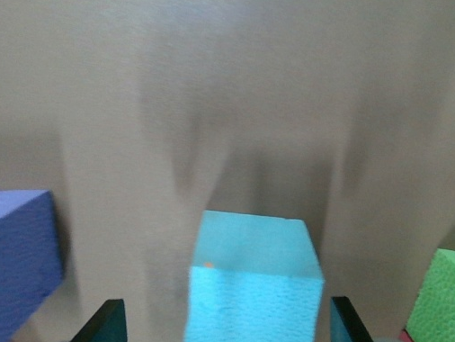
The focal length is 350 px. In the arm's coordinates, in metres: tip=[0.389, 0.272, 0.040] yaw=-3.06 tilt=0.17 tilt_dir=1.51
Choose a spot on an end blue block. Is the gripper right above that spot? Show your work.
End blue block: pixel (253, 283)
Going straight down, the gripper lands at: (228, 302)
Offset right in the picture ~ 0.012 m
Offset up in the picture ~ 0.024 m
Picture right, in the arm's axes = (cos(yaw), sin(yaw)) = (cos(-3.06), sin(-3.06)) = (-0.997, -0.082)
Picture up, in the arm's axes = (-sin(yaw), cos(yaw)) = (0.082, -0.997)
Move = offset right * picture right + offset up * picture up = 0.012 * (-0.997, -0.082) + 0.024 * (0.082, -0.997) = (-0.010, -0.025) m
Goal = tip + move = (0.389, 0.272) + (-0.010, -0.025) = (0.379, 0.247) m
Distance to move = sqrt((-0.010)**2 + (-0.025)**2) = 0.027 m
Lined up (within 0.02 m)? 0.027 >= 0.02, so no
